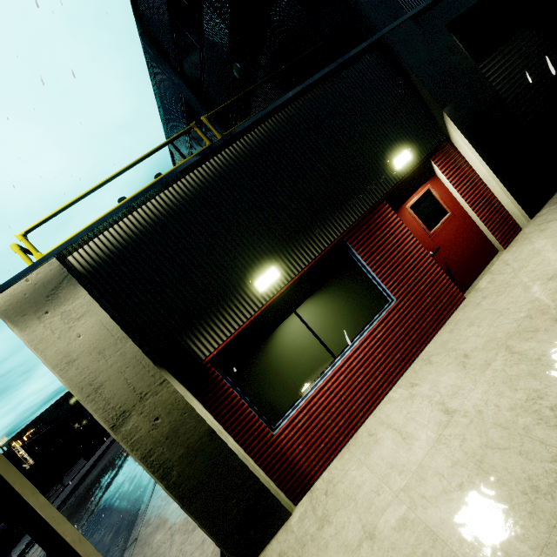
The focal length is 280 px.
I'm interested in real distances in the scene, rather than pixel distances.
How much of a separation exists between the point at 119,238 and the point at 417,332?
17.2ft

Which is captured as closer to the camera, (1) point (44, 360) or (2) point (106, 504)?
(1) point (44, 360)

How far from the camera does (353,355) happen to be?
4.75m

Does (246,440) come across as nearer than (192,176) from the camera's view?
Yes

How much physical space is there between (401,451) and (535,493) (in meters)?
1.42

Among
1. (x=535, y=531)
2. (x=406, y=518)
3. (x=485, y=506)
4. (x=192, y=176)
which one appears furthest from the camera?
(x=192, y=176)

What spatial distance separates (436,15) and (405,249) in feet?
18.5

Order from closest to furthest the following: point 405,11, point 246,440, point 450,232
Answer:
point 246,440, point 450,232, point 405,11

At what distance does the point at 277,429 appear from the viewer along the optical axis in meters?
4.34

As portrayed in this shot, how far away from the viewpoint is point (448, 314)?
209 inches

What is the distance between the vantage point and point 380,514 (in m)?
3.09

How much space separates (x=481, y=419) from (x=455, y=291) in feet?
9.41

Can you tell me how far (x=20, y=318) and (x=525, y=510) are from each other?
5.64 m

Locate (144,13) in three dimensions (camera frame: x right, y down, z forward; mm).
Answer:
(-5663, -11233, 11805)

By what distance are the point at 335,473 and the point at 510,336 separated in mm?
3110

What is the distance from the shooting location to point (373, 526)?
3.04 metres

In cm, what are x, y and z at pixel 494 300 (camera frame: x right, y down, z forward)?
(359, 37, 462)

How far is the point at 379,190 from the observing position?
5328mm

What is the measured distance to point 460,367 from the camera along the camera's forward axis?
3.98 metres

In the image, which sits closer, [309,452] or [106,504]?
[309,452]

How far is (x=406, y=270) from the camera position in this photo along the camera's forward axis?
17.1 ft

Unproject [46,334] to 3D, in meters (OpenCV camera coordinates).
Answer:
(-3.00, 0.73, 3.60)

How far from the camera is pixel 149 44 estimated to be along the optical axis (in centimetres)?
1290
